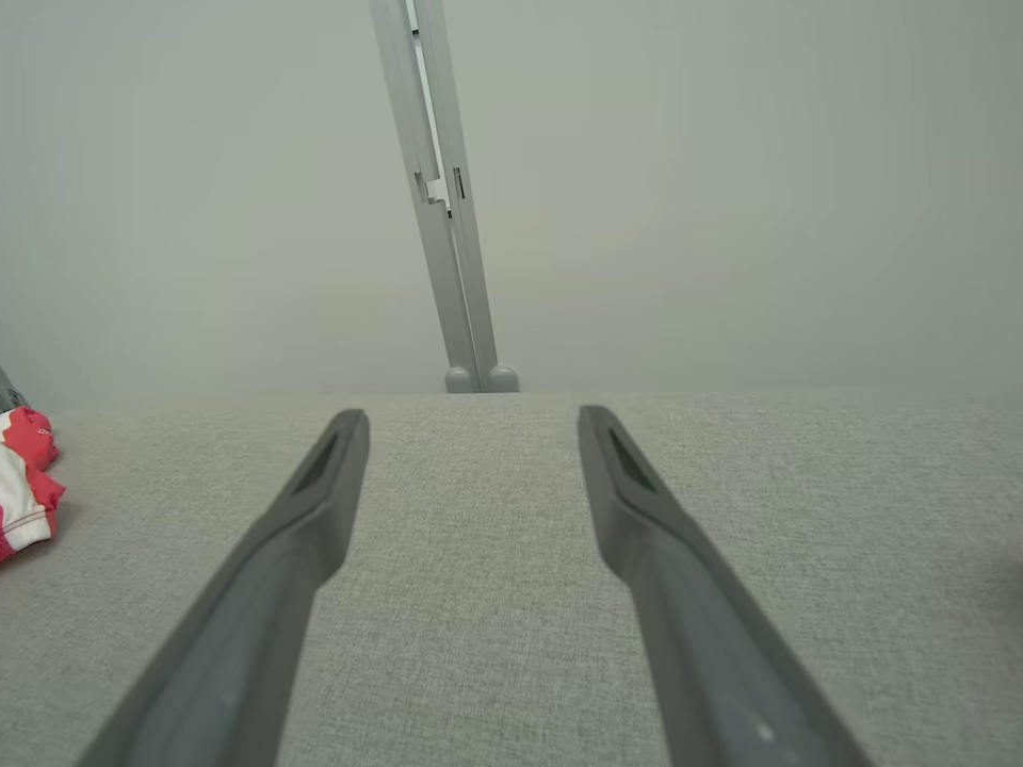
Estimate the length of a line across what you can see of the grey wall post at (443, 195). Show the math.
Real size ~ 7.7 cm
Endpoints: (412, 202), (472, 190)
Size in pixels = sqrt((472 - 412)**2 + (202 - 190)**2) = 61 px
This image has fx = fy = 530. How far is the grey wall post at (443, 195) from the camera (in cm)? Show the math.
Distance from the camera = focal length * real size / size in pixels = 530 * 7.7 / 61 = 66.9 cm
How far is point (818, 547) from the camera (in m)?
0.229
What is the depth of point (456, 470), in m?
0.327
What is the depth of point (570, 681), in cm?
19.7
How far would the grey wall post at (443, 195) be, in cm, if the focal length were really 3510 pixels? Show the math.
Distance from the camera = focal length * real size / size in pixels = 3510 * 7.7 / 61 = 443.1 cm
